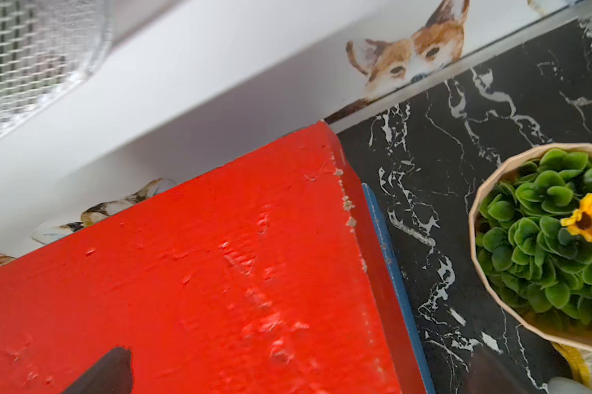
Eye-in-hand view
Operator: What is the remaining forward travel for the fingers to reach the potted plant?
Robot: Approximately 13.0 cm
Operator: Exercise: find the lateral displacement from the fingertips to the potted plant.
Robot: Right: 19.4 cm
